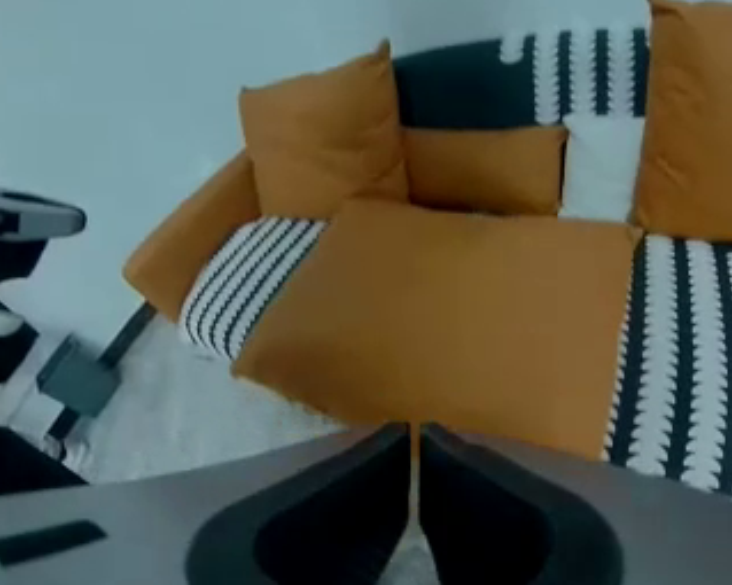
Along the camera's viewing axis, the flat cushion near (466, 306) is 0.407 meters out.
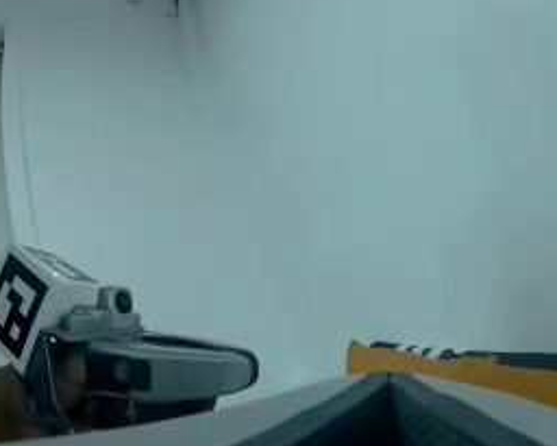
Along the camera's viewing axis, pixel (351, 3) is 0.836 meters out.
